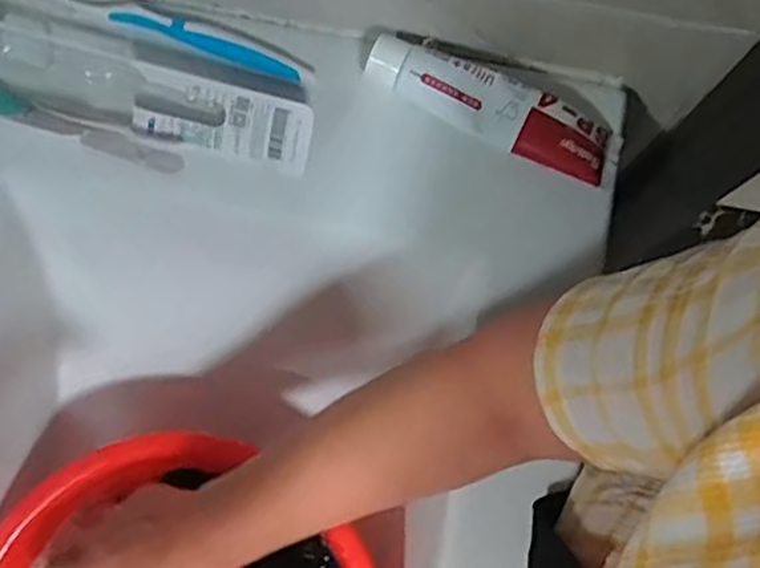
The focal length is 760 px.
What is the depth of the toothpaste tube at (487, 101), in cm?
46.6
